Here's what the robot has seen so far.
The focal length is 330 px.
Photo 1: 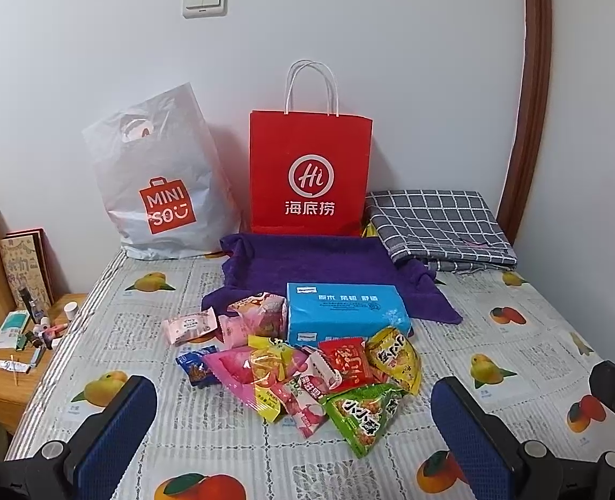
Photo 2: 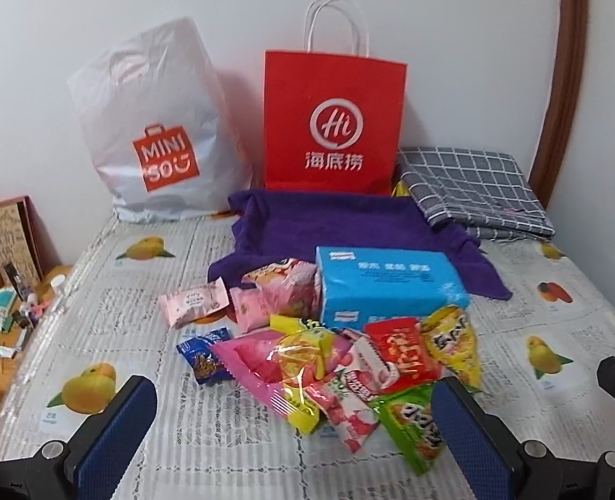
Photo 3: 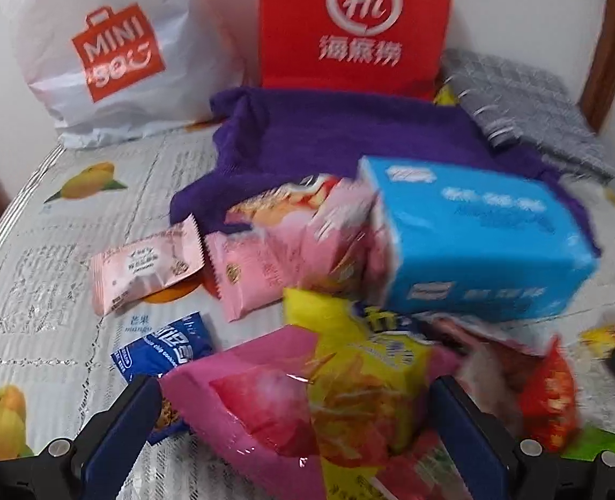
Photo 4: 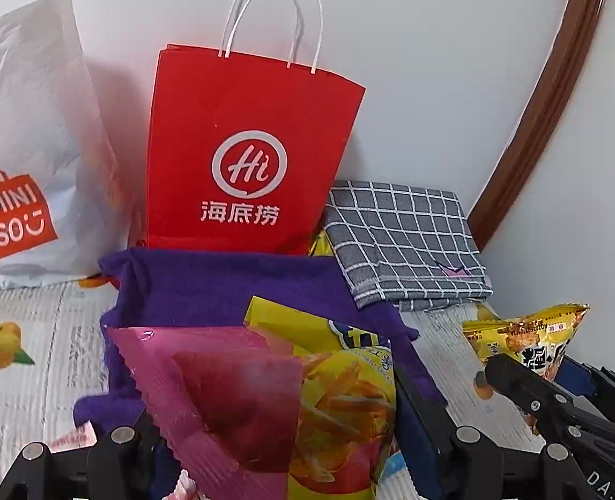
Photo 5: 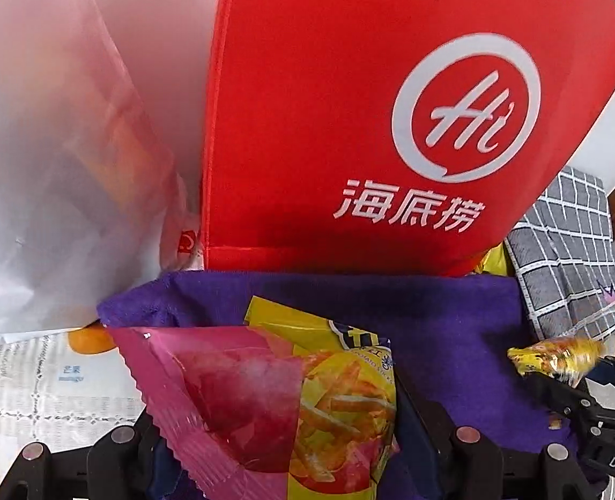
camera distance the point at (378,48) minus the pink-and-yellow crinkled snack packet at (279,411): 2.1 centimetres
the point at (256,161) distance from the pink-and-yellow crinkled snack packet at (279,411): 9.7 centimetres
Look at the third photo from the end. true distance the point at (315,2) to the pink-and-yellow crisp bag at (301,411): 37.2 centimetres
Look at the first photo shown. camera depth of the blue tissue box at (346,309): 39.6 centimetres
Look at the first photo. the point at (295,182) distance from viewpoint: 60.5 centimetres
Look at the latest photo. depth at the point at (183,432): 6.6 centimetres
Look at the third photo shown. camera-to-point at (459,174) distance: 18.5 centimetres
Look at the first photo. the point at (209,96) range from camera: 60.0 centimetres
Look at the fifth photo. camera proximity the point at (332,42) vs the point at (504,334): The point at (332,42)
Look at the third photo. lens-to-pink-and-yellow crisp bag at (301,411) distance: 9.9 centimetres
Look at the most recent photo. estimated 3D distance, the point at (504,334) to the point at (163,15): 34.5 centimetres
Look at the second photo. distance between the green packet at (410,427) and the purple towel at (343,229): 33.9 centimetres
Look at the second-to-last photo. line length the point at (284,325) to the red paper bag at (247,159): 27.5 centimetres
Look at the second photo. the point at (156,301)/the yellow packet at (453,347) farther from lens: The point at (156,301)
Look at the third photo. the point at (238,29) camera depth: 37.7 centimetres
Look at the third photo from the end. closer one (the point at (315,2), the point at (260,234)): The point at (260,234)
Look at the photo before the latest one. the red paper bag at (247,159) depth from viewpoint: 34.6 centimetres
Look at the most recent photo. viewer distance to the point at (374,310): 21.1 centimetres
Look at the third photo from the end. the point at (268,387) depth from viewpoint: 10.4 centimetres
